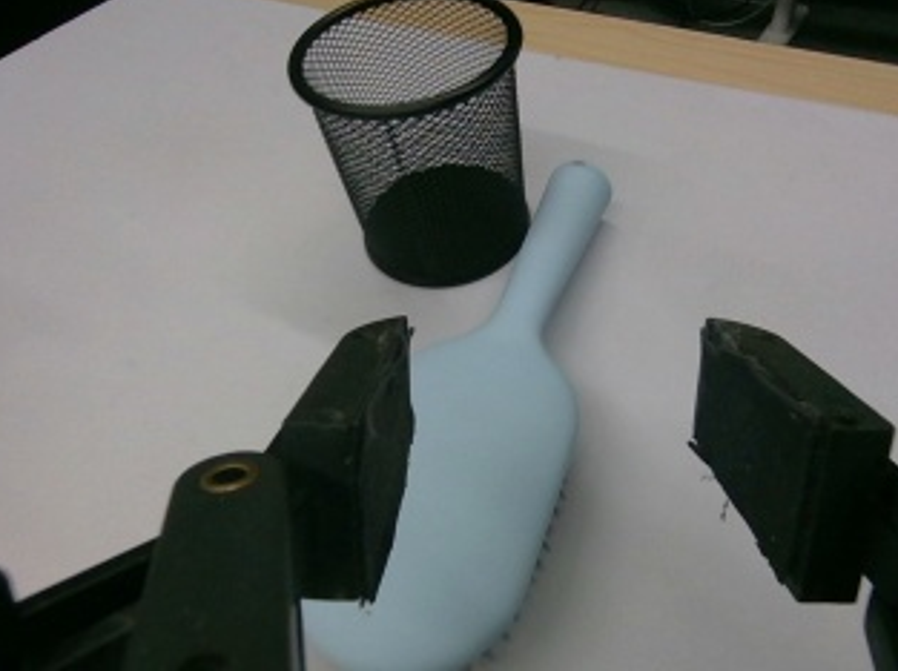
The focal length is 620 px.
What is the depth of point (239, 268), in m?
0.313
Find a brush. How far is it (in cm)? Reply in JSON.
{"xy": [494, 405], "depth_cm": 20.6}
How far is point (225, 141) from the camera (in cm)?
38.2
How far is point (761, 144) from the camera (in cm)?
32.9
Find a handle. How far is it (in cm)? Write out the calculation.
Location: (575, 199)
Edge pixels: (527, 239), (577, 260)
Size in pixels = sqrt((577 - 527)^2 + (260 - 239)^2) = 54 px
Real size: about 2.3 cm
Depth = focal length * real size / size in pixels = 620 * 2.3 / 54 = 26.4 cm
